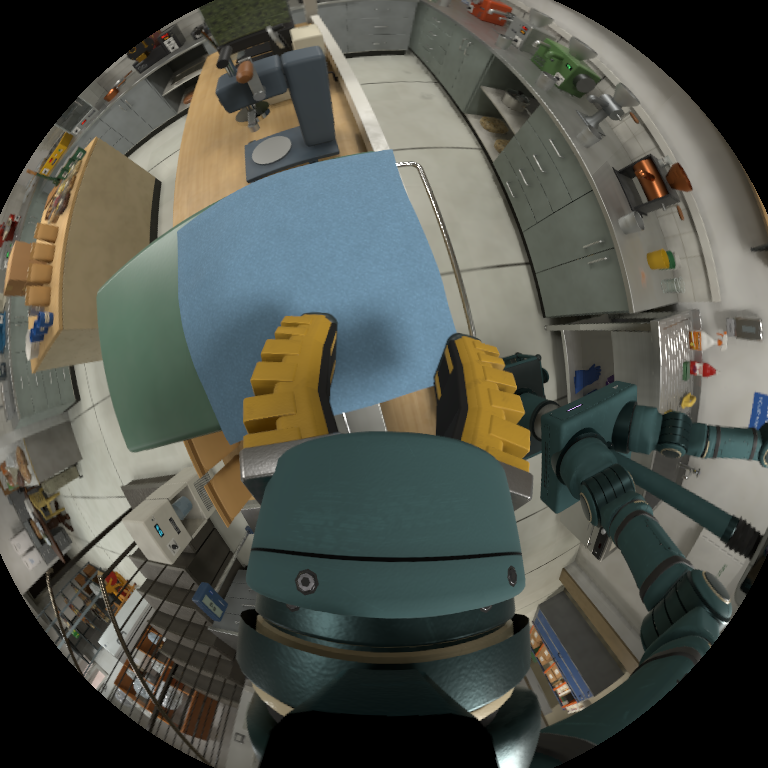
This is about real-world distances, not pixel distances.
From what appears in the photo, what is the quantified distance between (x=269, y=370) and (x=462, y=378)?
70 mm

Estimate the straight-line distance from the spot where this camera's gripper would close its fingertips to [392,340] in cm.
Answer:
5.7

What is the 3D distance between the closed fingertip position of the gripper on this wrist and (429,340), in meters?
0.066

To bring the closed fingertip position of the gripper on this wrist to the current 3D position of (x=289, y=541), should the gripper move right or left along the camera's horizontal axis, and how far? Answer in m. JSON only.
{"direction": "left", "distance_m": 0.018}

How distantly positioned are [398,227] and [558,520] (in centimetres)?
272.5

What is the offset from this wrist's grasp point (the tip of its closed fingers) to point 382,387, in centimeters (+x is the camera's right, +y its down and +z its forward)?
(-0.4, 1.3, 5.8)

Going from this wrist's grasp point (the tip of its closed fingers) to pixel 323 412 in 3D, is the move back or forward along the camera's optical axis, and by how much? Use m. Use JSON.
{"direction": "back", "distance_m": 0.045}

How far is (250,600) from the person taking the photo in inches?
46.46

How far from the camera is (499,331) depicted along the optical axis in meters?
1.442

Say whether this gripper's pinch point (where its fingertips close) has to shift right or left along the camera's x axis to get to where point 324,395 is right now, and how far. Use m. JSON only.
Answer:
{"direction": "left", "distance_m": 0.021}

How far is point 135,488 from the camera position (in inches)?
49.77

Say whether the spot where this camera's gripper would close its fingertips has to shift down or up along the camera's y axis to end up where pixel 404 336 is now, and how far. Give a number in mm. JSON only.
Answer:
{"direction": "up", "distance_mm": 22}

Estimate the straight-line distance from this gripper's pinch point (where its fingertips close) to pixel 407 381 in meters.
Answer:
0.061

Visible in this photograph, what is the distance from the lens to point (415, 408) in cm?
56.7

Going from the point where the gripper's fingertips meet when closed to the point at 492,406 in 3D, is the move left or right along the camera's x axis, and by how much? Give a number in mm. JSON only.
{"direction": "right", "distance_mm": 35}

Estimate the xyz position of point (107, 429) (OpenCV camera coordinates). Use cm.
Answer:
(-264.1, 43.5, 133.7)

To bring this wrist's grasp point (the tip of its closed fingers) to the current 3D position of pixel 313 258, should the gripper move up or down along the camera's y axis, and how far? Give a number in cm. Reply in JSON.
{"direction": "up", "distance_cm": 7.8}

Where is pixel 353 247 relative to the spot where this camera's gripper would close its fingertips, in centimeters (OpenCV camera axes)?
(-2.4, -8.5, 4.1)

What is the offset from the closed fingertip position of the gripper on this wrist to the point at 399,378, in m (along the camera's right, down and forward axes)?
(0.008, 0.007, 0.058)

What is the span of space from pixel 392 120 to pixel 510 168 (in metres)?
0.947
